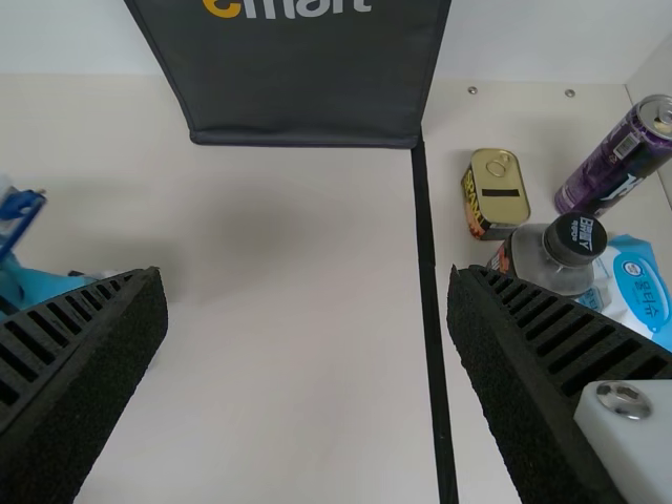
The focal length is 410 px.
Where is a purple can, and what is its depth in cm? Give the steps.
Pixel: (635, 149)
Edge pixels: (602, 141), (641, 181)
Span in the image = √((641 − 602)² + (181 − 141)²) = 56 px
Real span ≈ 5.5 cm
Depth = focal length × real span / span in the image = 410 × 5.5 / 56 = 40.3 cm
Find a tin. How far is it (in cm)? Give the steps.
Pixel: (494, 188)
Edge pixels: (465, 200), (524, 187)
Span in the image = √((524 − 465)² + (200 − 187)²) = 60 px
Real span ≈ 6.7 cm
Depth = focal length × real span / span in the image = 410 × 6.7 / 60 = 45.8 cm
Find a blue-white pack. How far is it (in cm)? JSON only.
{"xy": [628, 293], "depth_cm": 41.2}
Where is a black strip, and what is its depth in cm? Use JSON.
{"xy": [421, 186], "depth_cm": 52.7}
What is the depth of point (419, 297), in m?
0.463
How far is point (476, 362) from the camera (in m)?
0.095
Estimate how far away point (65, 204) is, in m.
0.503
